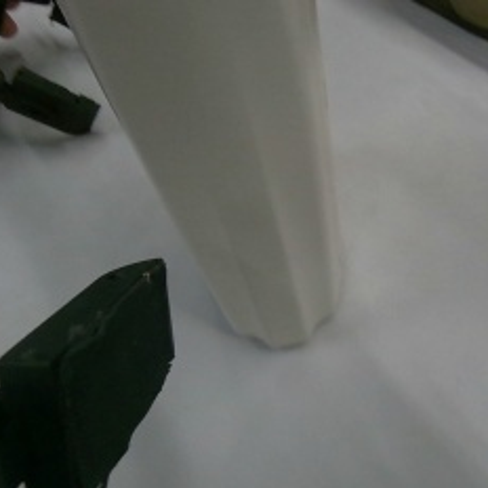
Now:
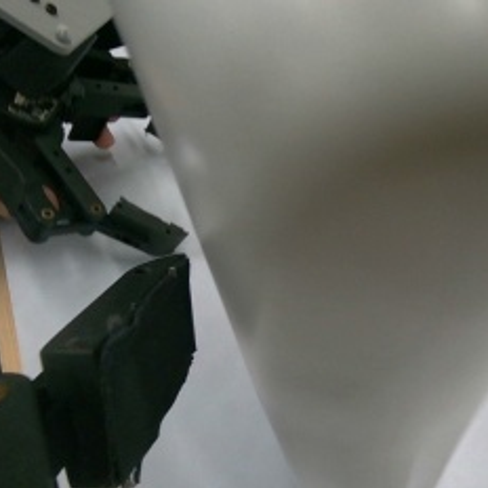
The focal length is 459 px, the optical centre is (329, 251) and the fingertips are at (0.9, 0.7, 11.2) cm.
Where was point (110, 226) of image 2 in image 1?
[12, 94]
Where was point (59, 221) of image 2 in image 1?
out of view
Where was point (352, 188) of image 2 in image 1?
out of view
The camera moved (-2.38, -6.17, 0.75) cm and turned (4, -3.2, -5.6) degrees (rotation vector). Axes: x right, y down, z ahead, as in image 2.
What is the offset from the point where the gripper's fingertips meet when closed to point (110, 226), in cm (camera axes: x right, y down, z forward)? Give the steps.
Match in image 1: (12, 94)
Lens distortion: small
With the camera's turn undone = (12, 94) rotated by (-4, 3.2, 5.6) degrees = (69, 107)
Parallax in y = 107 - 226 = -119 px
Pixels from centre = 107 - 251 = -144 px
Depth = (focal length * move down - pixels from centre * move ahead) / parallax = (459 * (-6.17) - (-144) * 0.75) / (-119) = (-2832.03 - (-108)) / (-119) = -2724.03 / (-119) = 22.9 cm
Right of the camera = (x - centre x) * depth / focal length = (110 - 329) * 22.9 / 459 = -10.9 cm
Down from the camera = (y - centre y) * depth / focal length = (226 - 251) * 22.9 / 459 = -1.2 cm
Offset = (right, down, depth) - fingertips = (-10.9, -1.2, 22.9) - (0.9, 0.7, 11.2) = (-11.8, -1.9, 11.7) cm
Would closing now pinch that exact spot? no
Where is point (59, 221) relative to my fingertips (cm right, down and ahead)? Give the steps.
Match in image 1: out of view, so can't triangulate
Depth by eye ≈ 21.9 cm
Right of the camera = (x - centre x) * depth / focal length = (59 - 329) * 21.9 / 459 = -12.9 cm
Down from the camera = (y - centre y) * depth / focal length = (221 - 251) * 21.9 / 459 = -1.4 cm
Offset = (right, down, depth) - fingertips = (-12.9, -1.4, 21.9) - (0.9, 0.7, 11.2) = (-13.8, -2.1, 10.7) cm
Would closing now pinch that exact spot? no
